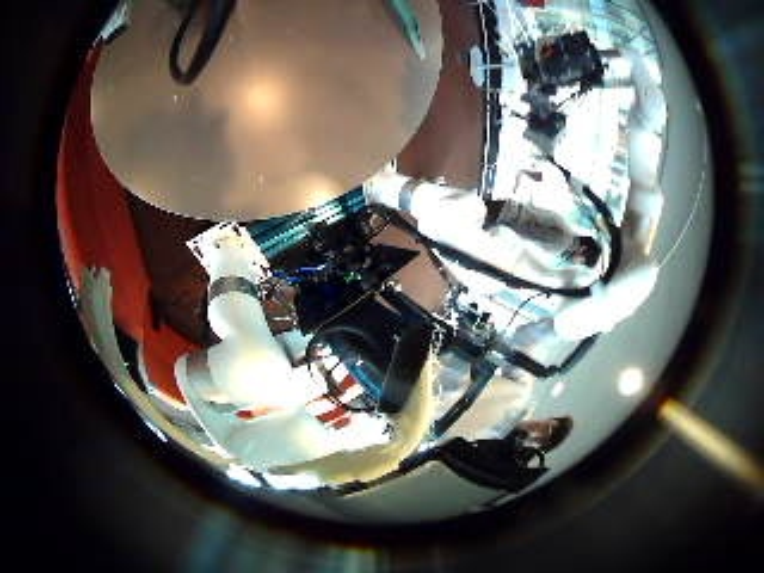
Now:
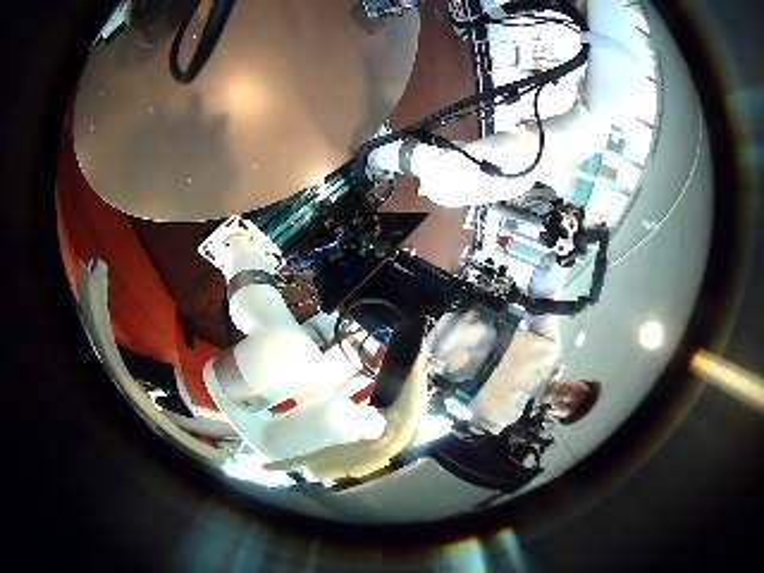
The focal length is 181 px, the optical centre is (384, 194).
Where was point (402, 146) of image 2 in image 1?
[405, 184]
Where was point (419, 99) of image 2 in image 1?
[426, 137]
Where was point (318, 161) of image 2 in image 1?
[321, 182]
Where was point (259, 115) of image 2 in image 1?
[274, 130]
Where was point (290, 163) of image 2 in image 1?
[294, 181]
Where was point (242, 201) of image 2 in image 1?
[240, 208]
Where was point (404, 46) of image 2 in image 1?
[422, 88]
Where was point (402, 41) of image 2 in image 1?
[420, 83]
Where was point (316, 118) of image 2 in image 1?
[328, 143]
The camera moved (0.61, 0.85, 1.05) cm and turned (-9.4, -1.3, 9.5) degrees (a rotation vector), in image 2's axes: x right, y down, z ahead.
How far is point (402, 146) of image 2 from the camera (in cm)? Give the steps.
Match in image 1: (405, 184)
Lens distortion: small
Without the rotation = (405, 184) rotated by (9.4, 1.3, -9.5) degrees = (405, 150)
Shift in y = 150 - 146 = 4 px, too small to triangulate
Depth ~ 43.8 cm
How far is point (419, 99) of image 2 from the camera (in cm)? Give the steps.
Match in image 1: (426, 137)
Lens distortion: too large to triangulate
Depth ~ 160.4 cm
